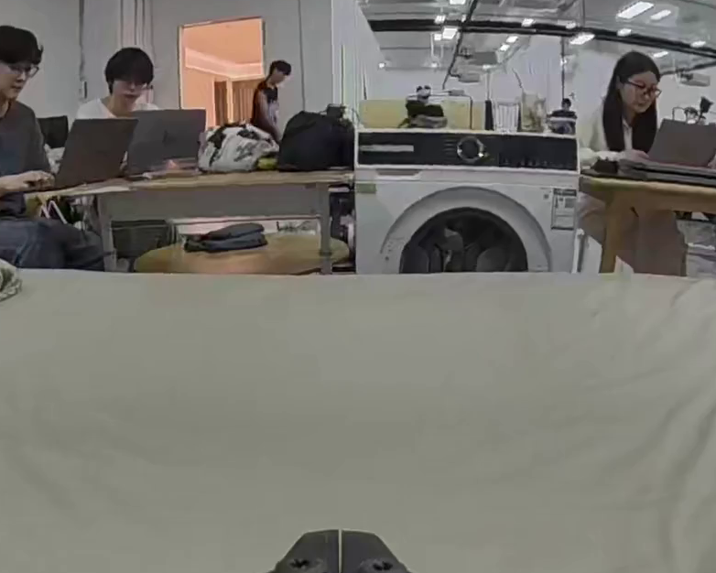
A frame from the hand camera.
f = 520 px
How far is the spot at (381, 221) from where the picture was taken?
Approx. 52.6 in.
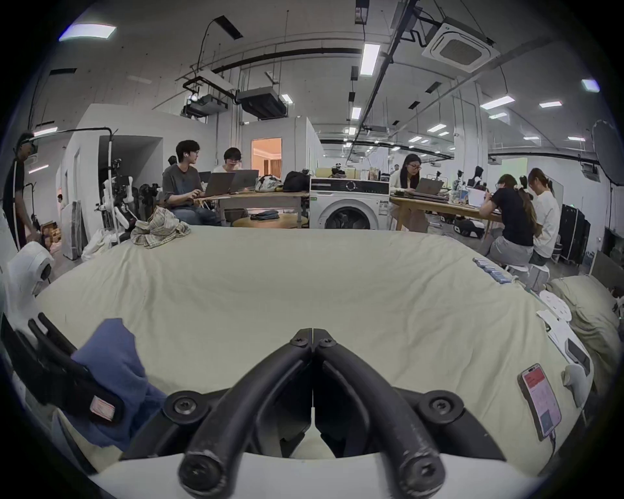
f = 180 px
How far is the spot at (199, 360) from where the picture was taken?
Approx. 8.6 in.
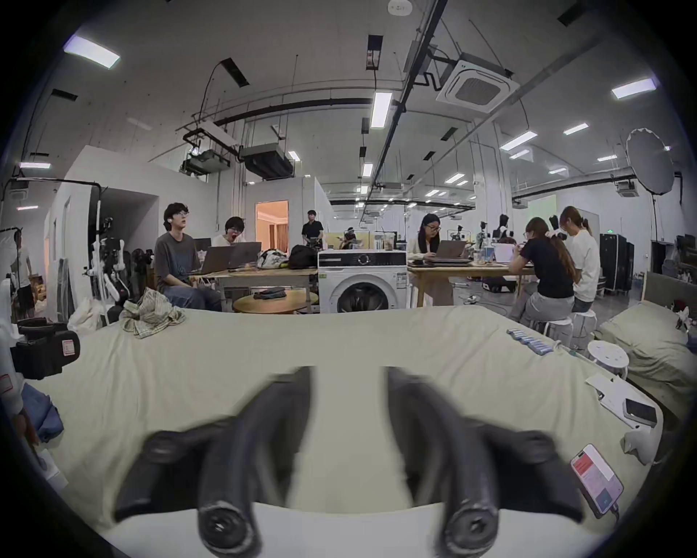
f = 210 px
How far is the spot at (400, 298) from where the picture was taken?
Approx. 53.0 in.
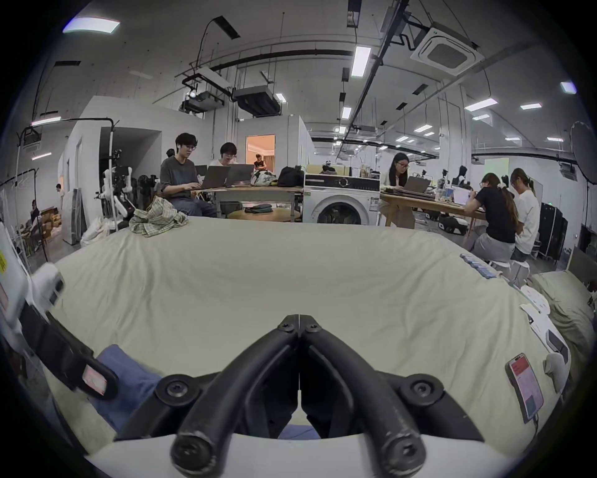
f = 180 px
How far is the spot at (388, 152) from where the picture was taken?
Approx. 257.7 in.
